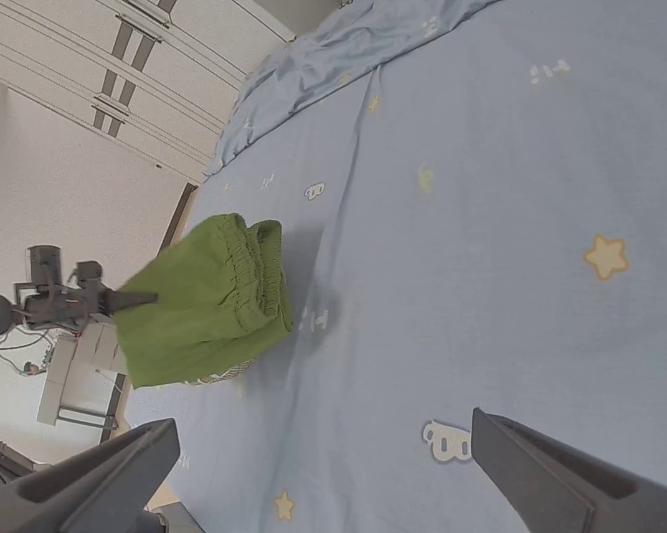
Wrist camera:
The nearer to the camera, of the spot at pixel [415, 23] and the spot at pixel [141, 0], is the spot at pixel [415, 23].
The distance from the camera to the spot at pixel [284, 206] is 24.8 inches.
By my estimate, the spot at pixel [306, 28] is 44.5 inches from the camera.
By my estimate, the spot at pixel [522, 363] is 9.3 inches from the camera.
